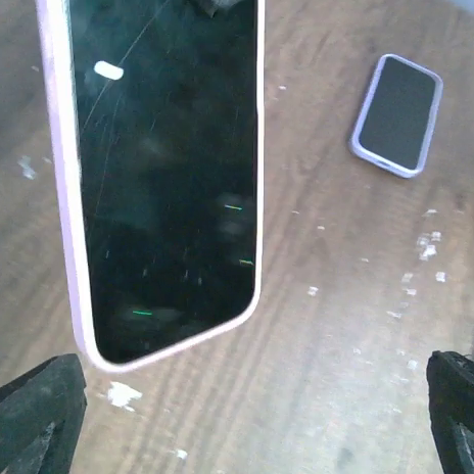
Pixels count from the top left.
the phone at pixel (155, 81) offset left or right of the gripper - Left by 2.9 cm.
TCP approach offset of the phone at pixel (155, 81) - 5.4 cm.
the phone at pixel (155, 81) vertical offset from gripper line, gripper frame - Up by 6.2 cm.
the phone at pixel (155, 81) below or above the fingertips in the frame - Above.
